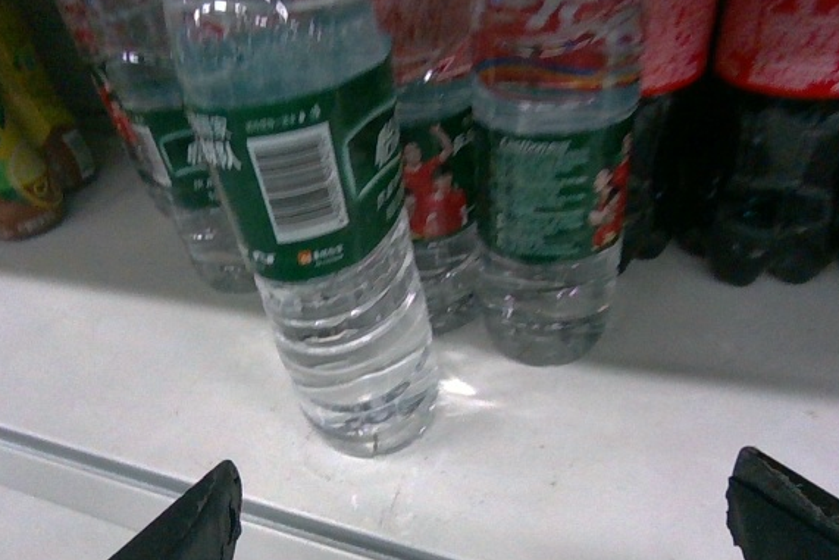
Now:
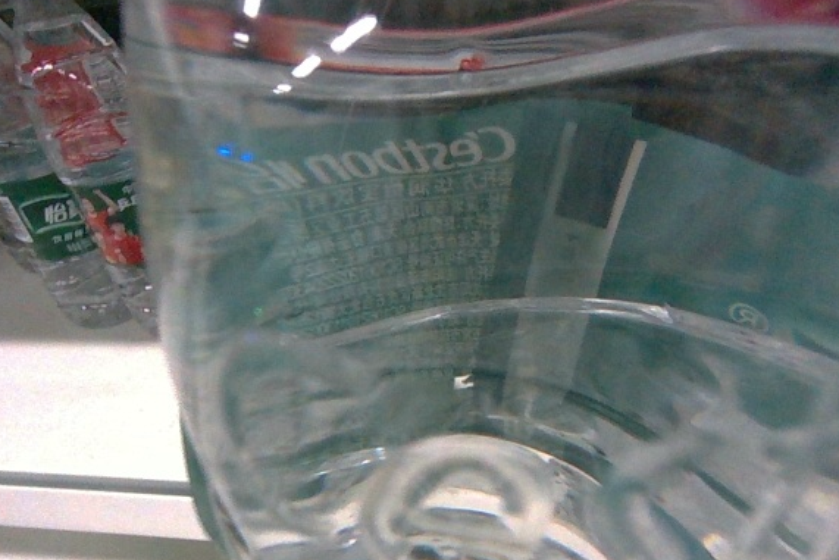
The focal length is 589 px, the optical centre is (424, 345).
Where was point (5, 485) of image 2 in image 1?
[111, 478]
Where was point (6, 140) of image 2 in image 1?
[153, 57]
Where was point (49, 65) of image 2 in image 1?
out of view
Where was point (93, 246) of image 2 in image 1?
hidden
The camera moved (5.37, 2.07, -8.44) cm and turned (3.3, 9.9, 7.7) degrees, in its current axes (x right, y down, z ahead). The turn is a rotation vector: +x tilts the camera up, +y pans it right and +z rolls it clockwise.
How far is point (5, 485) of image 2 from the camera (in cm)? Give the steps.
Match in image 1: (111, 478)
Lens distortion: small
Without the rotation = (111, 478) rotated by (-3.3, -9.9, -7.7) degrees = (-14, 586)
Shift in y = 586 - 485 = 101 px
Pixels from centre = 586 - 345 = 241 px
Depth = (focal length × move down - pixels from centre × move ahead) / shift = (589 × 2.07 - 241 × (-8.44)) / 101 = (1219.23 - (-2034.04)) / 101 = 3253.27 / 101 = 32.2 cm
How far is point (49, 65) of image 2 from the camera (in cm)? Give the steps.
Match in image 1: out of view, so can't triangulate
Estimated depth ≈ 29.2 cm
